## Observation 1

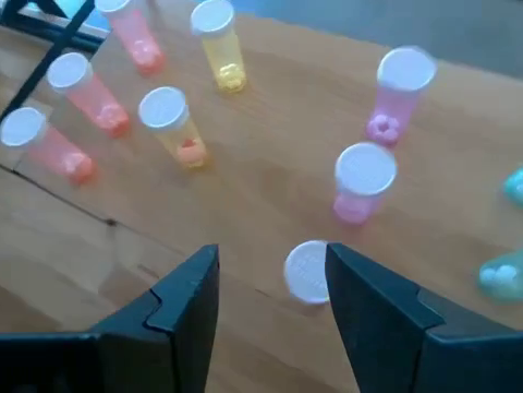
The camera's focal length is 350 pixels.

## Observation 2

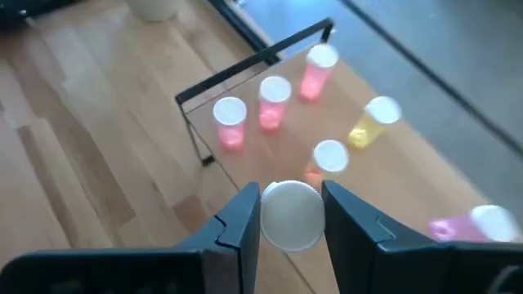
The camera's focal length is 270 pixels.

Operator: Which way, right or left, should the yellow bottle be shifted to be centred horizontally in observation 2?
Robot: Left.
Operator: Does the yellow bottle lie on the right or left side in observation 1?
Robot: Left.
